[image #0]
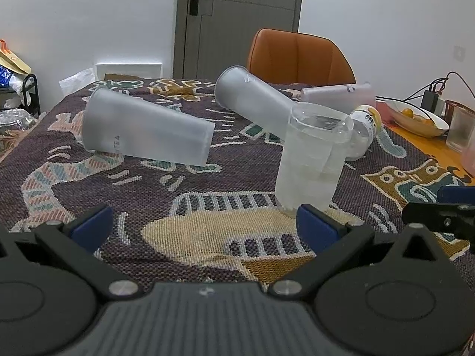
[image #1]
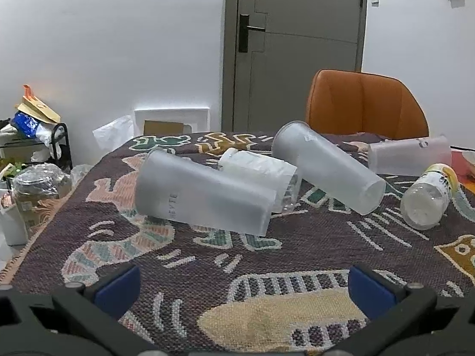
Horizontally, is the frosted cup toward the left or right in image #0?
Left.

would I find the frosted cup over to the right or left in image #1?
Right.

